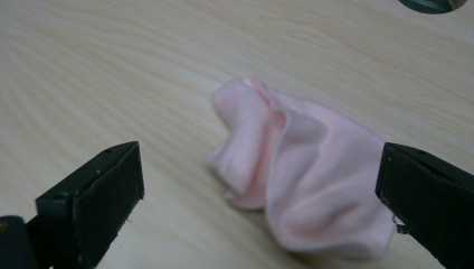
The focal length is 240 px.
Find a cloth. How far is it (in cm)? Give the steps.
Location: (295, 160)
Opposite edges: (274, 235), (325, 107)
Size in pixels = √((325 − 274)² + (235 − 107)²) = 138 px
Physical size ≈ 8.5 cm
Distance = focal length × physical size / size in pixels = 240 × 8.5 / 138 = 14.8 cm
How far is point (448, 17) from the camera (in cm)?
17.4
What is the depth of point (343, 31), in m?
0.182
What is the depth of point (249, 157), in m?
0.155
